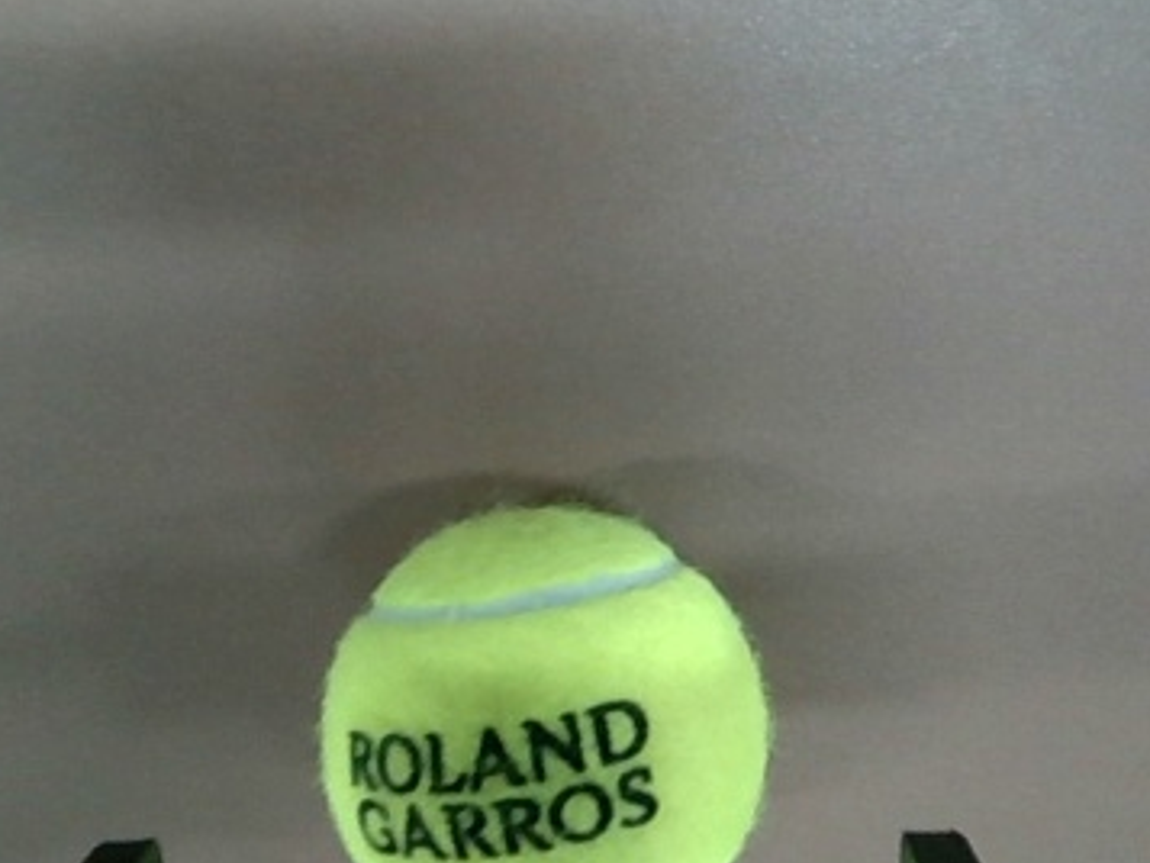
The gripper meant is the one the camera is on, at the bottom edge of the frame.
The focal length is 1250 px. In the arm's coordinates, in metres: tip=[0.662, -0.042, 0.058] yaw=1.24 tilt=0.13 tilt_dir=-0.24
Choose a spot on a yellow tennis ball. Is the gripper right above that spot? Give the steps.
Yellow tennis ball: pixel (546, 729)
Going straight down, the gripper lands at: (534, 855)
Offset right in the image ≈ 0.002 m
Offset up in the image ≈ 0.016 m
Image right, in the arm's axes = (cos(yaw), sin(yaw)) = (cos(1.24), sin(1.24)) = (0.325, 0.946)
Image up, in the arm's axes = (-sin(yaw), cos(yaw)) = (-0.946, 0.325)
Move = offset right × image right + offset up × image up = 0.002 × (0.325, 0.946) + 0.016 × (-0.946, 0.325) = (-0.014, 0.007) m
Goal = tip + move = (0.662, -0.042) + (-0.014, 0.007) = (0.648, -0.035) m
Distance to move = √((-0.014)² + 0.007²) = 0.016 m
Lined up (within 0.02 m)? 0.016 < 0.02, so yes
